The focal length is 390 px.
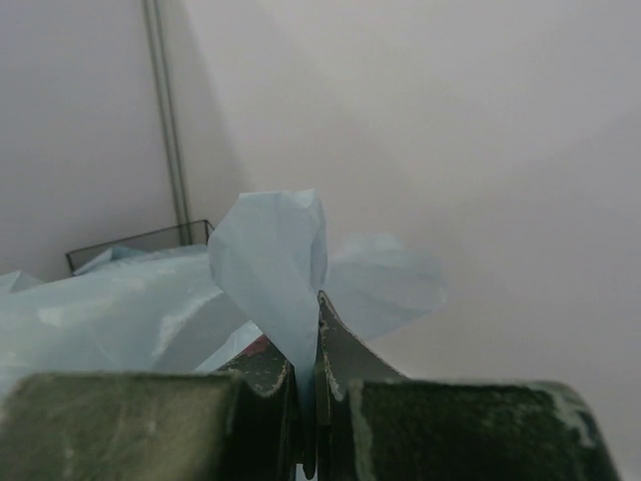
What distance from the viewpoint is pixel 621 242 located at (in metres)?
0.544

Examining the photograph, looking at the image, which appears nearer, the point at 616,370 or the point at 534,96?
the point at 534,96

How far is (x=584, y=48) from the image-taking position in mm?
479

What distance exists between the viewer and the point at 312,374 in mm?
80

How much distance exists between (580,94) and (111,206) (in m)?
0.881

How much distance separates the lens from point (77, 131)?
2.470ft

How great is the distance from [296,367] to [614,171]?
60.0cm

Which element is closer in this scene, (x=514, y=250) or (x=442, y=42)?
(x=442, y=42)

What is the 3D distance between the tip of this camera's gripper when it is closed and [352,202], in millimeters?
618

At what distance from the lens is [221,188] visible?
937 millimetres

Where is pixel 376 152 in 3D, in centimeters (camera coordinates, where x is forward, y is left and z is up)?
(68.9, -9.8, 16.0)

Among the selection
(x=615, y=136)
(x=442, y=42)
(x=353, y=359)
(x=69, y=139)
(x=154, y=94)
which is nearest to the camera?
(x=353, y=359)

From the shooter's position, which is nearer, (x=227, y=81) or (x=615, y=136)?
(x=615, y=136)

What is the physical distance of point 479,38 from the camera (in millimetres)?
535

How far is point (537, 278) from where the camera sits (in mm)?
625

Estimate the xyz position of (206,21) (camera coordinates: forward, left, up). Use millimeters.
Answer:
(771, 225, 441)

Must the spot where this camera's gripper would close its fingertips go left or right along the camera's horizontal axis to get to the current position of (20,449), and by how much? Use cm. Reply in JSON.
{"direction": "left", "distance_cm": 1.9}

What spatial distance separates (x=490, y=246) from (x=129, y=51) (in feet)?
2.603

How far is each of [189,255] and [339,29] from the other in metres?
0.533

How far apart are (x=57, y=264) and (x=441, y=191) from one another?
0.763 meters

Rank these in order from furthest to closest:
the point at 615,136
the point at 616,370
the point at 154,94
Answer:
1. the point at 154,94
2. the point at 616,370
3. the point at 615,136

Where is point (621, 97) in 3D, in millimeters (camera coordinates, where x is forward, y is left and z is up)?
(479, -372, 180)

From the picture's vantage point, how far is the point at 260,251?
95 mm

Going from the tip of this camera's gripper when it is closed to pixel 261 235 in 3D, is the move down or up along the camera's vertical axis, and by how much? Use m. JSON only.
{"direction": "up", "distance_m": 0.022}

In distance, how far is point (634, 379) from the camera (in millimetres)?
605

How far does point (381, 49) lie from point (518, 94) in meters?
0.217

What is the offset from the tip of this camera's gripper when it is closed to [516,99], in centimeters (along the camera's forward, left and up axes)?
(39.3, -27.7, 22.1)
